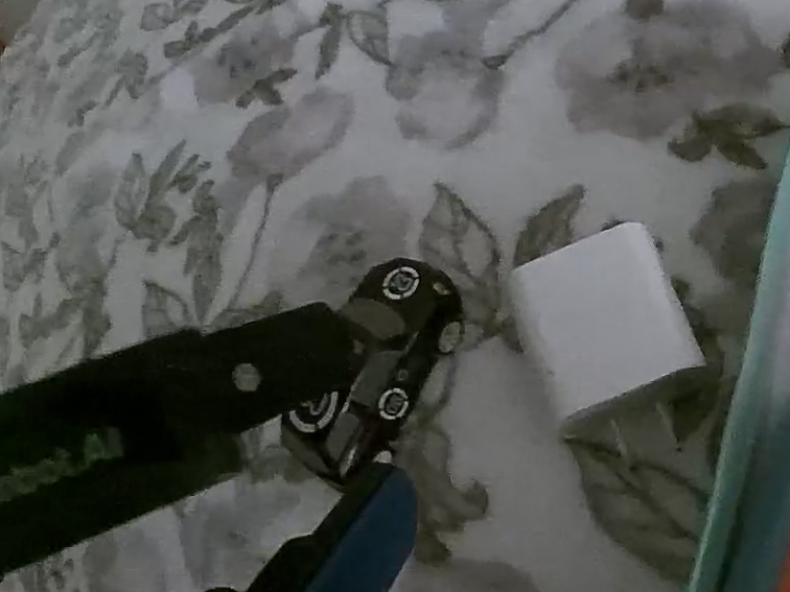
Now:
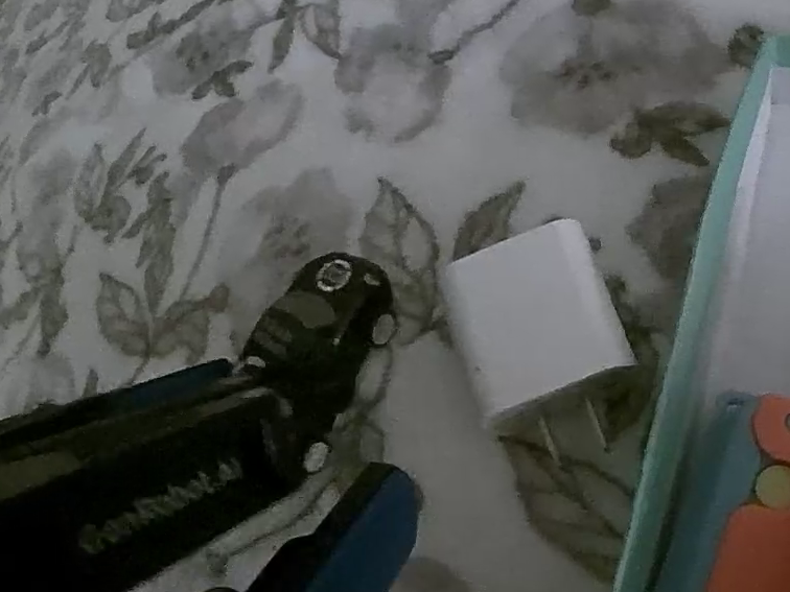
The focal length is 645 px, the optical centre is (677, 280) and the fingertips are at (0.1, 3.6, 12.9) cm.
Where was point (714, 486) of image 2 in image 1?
[786, 483]
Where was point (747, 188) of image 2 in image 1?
out of view
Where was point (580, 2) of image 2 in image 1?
[632, 6]
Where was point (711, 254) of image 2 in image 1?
[778, 256]
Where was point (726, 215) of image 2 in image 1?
out of view
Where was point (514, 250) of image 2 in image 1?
[580, 254]
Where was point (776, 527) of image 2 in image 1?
out of view
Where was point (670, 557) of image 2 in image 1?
[741, 553]
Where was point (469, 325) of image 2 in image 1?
[538, 329]
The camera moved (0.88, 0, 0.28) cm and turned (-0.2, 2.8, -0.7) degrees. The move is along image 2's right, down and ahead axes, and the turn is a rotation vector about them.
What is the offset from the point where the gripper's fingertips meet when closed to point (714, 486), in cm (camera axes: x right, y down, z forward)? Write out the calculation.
Match in image 1: (786, 483)
Lens distortion: too large to triangulate
Depth by eye ≈ 13.8 cm
Right of the camera ≈ 0.8 cm
Down from the camera ≈ 4.6 cm
Offset = (right, down, depth) - fingertips = (0.8, 4.6, 13.8) - (0.1, 3.6, 12.9) = (0.7, 1.0, 0.9) cm
Would the fingertips close on that exact spot? maybe
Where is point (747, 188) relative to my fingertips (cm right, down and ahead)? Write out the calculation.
Match in image 1: out of view, so can't triangulate
Depth by eye ≈ 18.2 cm
Right of the camera = (x - centre x) · depth / focal length = (747 - 677) · 18.2 / 645 = 2.0 cm
Down from the camera = (y - centre y) · depth / focal length = (188 - 280) · 18.2 / 645 = -2.6 cm
Offset = (right, down, depth) - fingertips = (2.0, -2.6, 18.2) - (0.1, 3.6, 12.9) = (1.9, -6.2, 5.3) cm
Would the fingertips close on that exact spot? no
